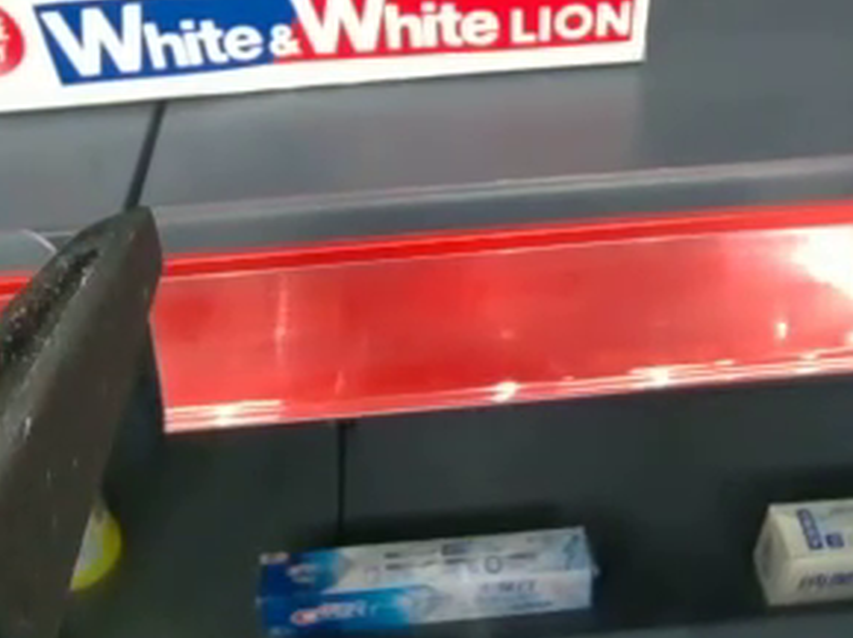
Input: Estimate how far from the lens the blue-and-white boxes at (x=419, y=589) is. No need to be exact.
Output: 59 cm
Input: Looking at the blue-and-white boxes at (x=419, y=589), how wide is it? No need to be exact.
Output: 5 cm
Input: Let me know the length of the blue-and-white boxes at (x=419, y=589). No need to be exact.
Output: 20 cm
